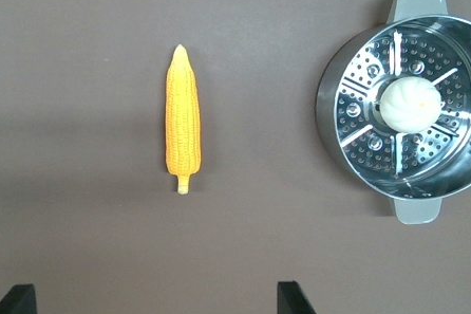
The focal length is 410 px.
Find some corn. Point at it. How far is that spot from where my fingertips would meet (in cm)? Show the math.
Where the fingertips would meet: pixel (158, 289), depth ≈ 16.4 cm
Corn: pixel (184, 125), depth ≈ 54.5 cm
Forward = object depth − fingertip depth = 54.5 − 16.4 = 38.1 cm
Right of the fingertips ≈ 0.9 cm
Down from the fingertips ≈ -8.0 cm
Straight-line distance = √(forward² + right² + down²) = √(38.1² + 0.9² + (-8.0)²) = 38.9 cm
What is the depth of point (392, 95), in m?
0.556
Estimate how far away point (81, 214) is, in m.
0.621
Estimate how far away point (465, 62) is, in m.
0.562
